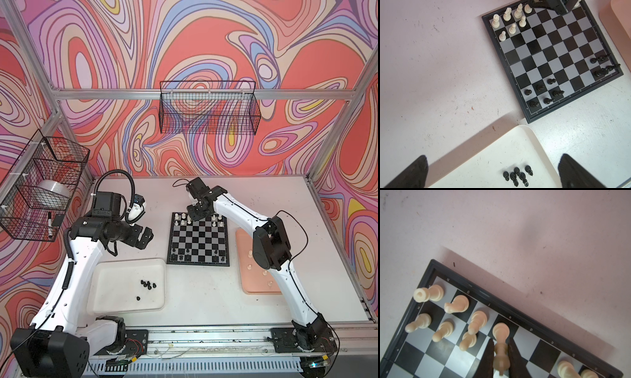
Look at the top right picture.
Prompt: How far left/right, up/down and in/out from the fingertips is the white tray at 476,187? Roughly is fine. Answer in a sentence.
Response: The fingertips need to go 32 mm to the left, 212 mm down and 101 mm forward.

